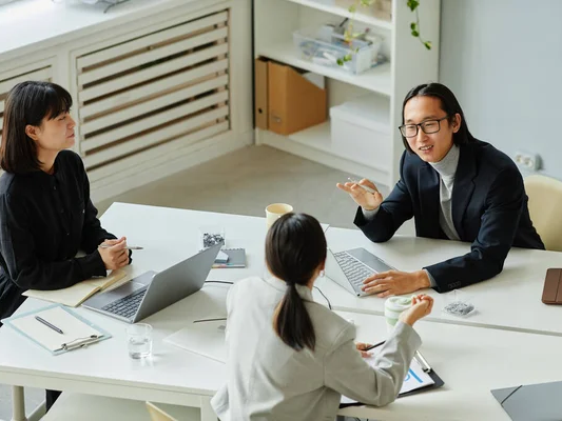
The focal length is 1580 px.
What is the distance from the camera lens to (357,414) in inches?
150

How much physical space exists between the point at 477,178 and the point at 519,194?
0.45 ft

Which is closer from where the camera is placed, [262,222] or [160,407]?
[160,407]

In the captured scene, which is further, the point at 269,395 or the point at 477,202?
the point at 477,202

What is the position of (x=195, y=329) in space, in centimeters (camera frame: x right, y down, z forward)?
(-23, 33, 432)

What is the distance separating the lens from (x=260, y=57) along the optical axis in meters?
8.45

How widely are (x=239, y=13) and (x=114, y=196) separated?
1.19 metres

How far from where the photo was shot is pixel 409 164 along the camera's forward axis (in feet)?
16.7

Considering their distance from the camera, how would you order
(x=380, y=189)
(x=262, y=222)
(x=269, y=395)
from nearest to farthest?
(x=269, y=395) < (x=262, y=222) < (x=380, y=189)

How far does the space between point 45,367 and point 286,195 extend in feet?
12.8

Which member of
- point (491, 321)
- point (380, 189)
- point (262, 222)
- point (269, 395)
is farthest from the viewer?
point (380, 189)

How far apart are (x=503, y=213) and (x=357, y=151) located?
334 cm

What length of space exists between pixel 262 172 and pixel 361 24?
93 cm

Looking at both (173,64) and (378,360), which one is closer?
(378,360)

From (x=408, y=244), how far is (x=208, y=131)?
3559 mm

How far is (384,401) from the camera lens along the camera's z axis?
12.3ft

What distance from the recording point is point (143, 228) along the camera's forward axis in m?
5.19

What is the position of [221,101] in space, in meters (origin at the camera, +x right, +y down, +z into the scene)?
(-0.32, -0.58, 8.44)

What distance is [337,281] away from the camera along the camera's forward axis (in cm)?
467

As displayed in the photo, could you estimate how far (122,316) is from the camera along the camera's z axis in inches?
174

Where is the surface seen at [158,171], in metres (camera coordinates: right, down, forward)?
(-0.63, -0.20, 8.17)

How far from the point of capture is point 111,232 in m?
5.15

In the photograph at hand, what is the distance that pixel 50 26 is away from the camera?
285 inches
